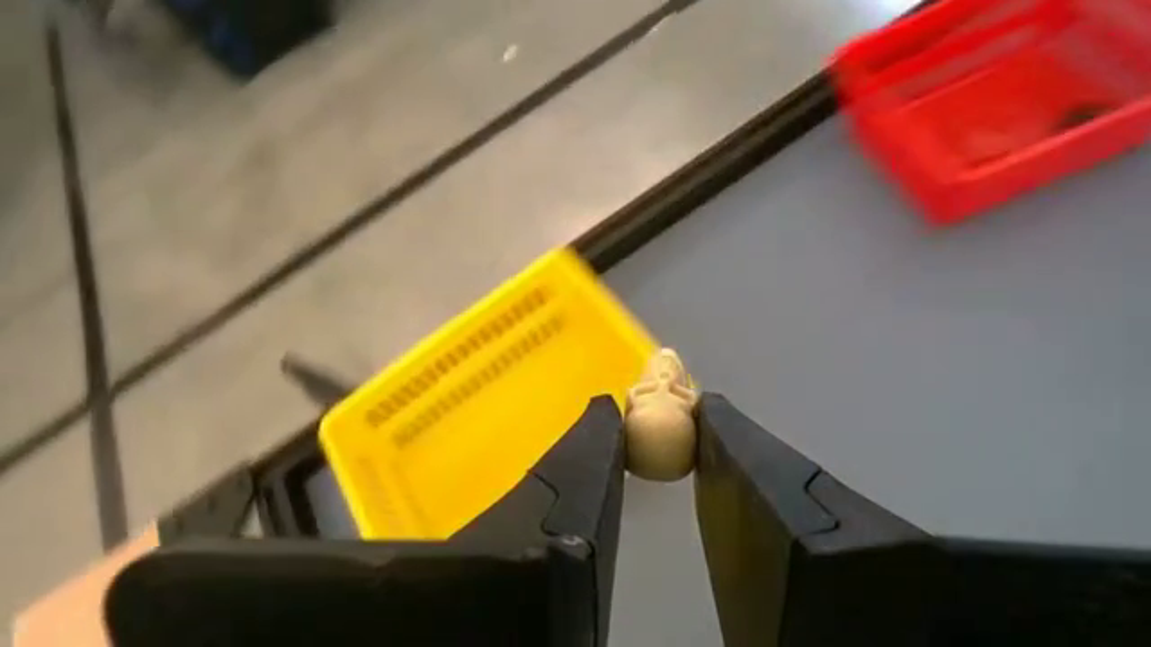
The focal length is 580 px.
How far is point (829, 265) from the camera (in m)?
0.326
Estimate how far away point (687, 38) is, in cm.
170.9
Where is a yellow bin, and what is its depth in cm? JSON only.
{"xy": [441, 432], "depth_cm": 33.3}
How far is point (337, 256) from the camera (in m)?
1.616
